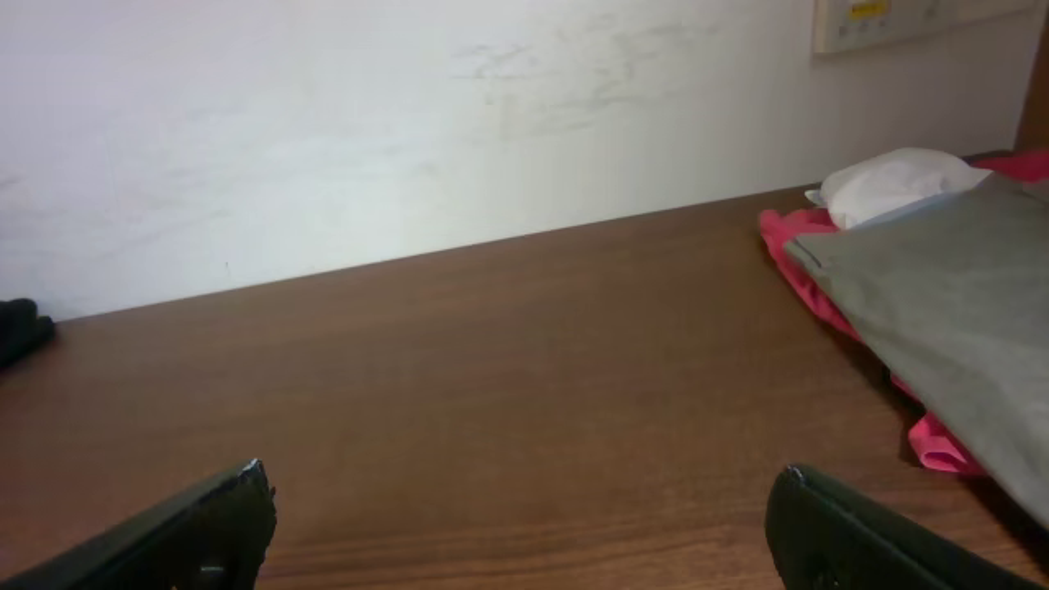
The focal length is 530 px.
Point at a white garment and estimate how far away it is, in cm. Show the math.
Position in the image: (908, 174)
Opposite edges: (826, 204), (960, 160)
Size in pixels = √((960 − 826)² + (204 − 160)²) = 141 px
Actual size ≈ 12.0 cm
Depth = focal length × actual size ÷ size in pixels = 530 × 12.0 ÷ 141 = 45.1 cm
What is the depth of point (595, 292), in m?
0.485
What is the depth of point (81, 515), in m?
0.353
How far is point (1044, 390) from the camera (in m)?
0.256
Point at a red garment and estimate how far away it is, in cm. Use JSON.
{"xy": [941, 453], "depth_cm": 26.9}
